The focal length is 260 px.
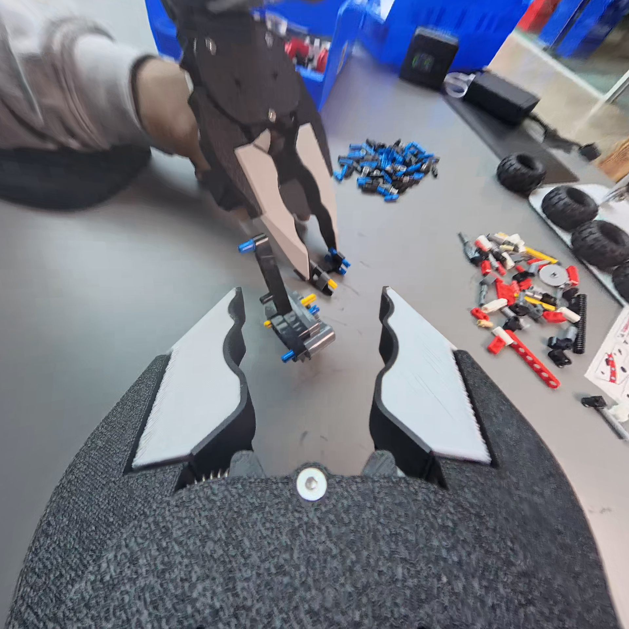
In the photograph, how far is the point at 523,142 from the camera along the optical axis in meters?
0.415

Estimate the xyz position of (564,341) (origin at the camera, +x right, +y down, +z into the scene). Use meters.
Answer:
(0.222, 0.024, 0.235)

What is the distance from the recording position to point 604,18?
2939mm

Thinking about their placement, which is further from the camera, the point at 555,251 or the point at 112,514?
the point at 555,251

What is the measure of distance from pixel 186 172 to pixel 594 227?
1.415ft

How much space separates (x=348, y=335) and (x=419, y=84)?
0.502m

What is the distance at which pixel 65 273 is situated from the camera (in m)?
0.197

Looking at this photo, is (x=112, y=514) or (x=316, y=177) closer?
(x=112, y=514)

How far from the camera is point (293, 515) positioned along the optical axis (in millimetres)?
47

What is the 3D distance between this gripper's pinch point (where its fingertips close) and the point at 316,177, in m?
0.107

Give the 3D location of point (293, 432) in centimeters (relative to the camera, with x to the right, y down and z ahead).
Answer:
(-1.4, 7.6, 17.0)

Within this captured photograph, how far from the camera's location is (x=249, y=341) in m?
0.195

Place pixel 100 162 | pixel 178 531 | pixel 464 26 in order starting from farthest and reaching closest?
1. pixel 464 26
2. pixel 100 162
3. pixel 178 531

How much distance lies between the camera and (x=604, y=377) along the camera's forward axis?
226mm

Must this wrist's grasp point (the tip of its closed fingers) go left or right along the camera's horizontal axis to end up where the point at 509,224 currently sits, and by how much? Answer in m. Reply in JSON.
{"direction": "right", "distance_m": 0.230}

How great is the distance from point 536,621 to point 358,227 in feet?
0.879

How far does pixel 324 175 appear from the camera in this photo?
0.211 m

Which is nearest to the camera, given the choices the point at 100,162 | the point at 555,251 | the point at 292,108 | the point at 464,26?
the point at 292,108

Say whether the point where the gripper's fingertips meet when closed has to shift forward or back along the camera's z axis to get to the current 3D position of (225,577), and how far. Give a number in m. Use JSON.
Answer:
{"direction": "back", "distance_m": 0.112}

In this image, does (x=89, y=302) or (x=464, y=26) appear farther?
(x=464, y=26)

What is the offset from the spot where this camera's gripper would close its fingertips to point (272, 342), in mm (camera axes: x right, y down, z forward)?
(-31, 36, 45)

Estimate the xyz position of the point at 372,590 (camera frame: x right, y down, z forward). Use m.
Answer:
(0.009, 0.041, 0.040)

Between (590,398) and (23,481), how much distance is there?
378 mm

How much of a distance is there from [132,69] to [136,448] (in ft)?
0.798

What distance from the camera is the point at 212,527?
4.6 centimetres

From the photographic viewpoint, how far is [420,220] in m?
0.289

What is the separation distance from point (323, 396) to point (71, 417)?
15.2cm
